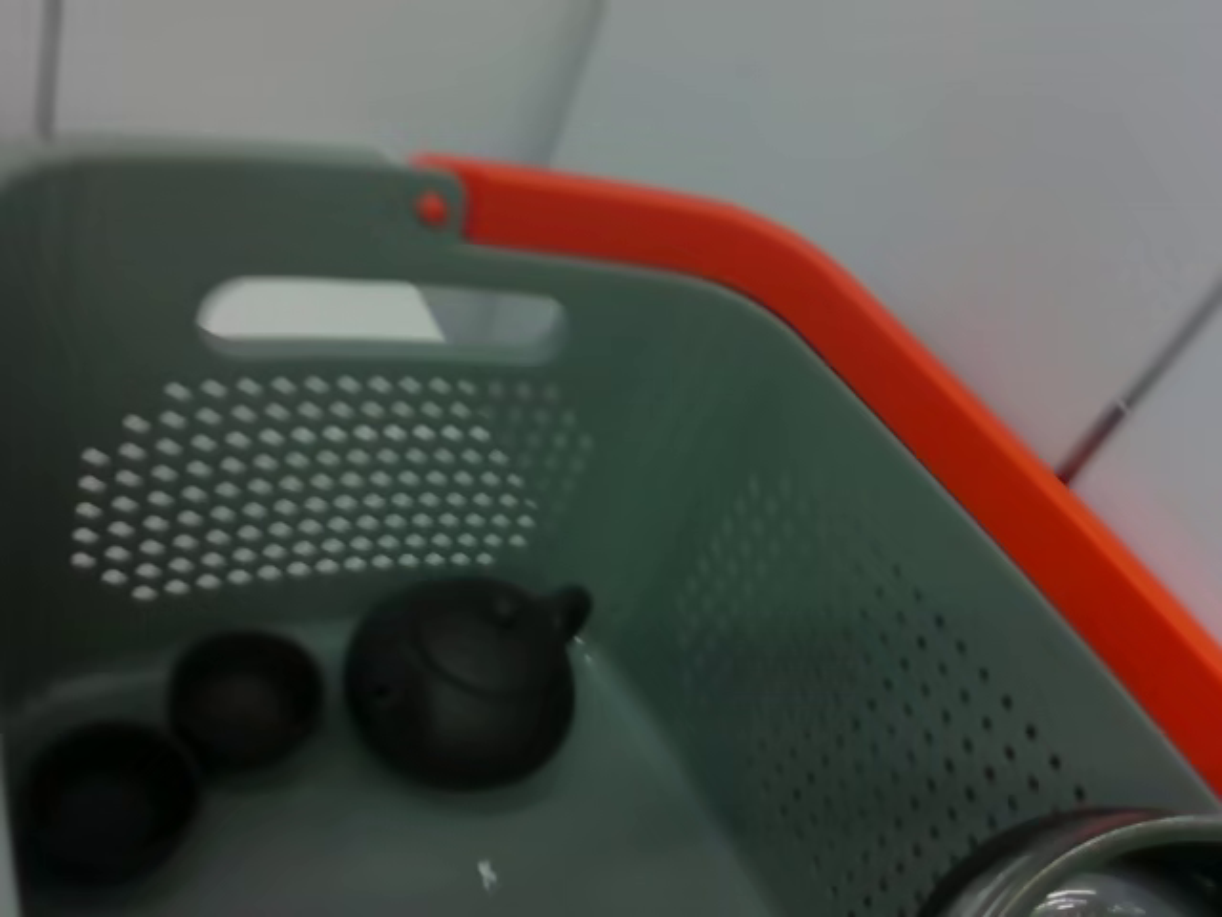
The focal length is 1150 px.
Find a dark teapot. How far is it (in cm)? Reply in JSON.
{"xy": [461, 673], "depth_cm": 36.9}
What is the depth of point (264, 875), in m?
0.345
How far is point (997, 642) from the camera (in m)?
0.320
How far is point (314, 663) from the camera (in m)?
0.384
